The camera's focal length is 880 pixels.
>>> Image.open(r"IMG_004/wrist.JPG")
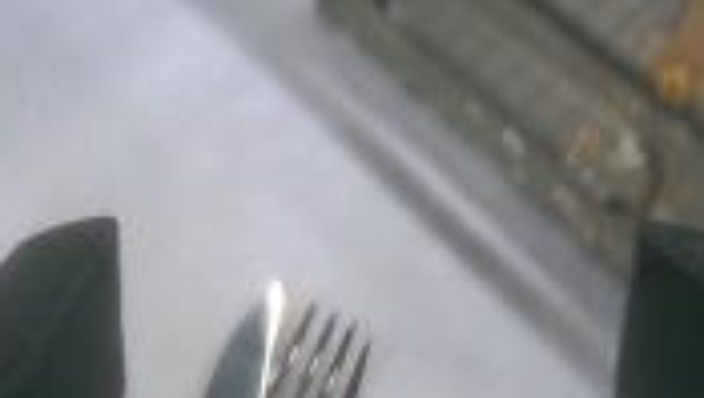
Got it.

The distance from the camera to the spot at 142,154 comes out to 24.4 cm.
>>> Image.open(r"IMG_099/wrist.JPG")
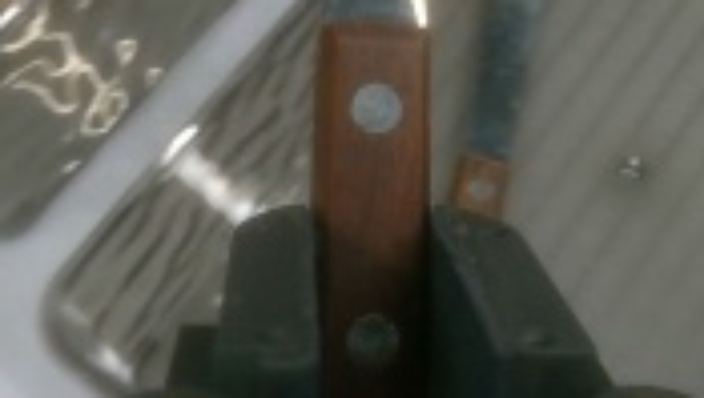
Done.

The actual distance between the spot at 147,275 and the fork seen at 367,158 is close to 7.6 cm.
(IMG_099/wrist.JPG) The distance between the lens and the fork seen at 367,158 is 9.0 cm.
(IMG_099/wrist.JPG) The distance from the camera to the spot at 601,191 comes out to 24.4 cm.
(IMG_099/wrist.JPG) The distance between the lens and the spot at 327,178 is 9.0 cm.
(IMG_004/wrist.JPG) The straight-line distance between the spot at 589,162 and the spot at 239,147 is 9.7 cm.
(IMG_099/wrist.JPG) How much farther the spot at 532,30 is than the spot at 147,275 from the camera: 10.4 cm.
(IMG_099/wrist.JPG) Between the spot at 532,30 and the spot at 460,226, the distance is 17.8 cm.
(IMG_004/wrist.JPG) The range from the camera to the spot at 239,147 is 24.3 cm.
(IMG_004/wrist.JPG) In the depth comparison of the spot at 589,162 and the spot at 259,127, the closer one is the spot at 589,162.
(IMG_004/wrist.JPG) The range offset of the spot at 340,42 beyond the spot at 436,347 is 4.0 cm.
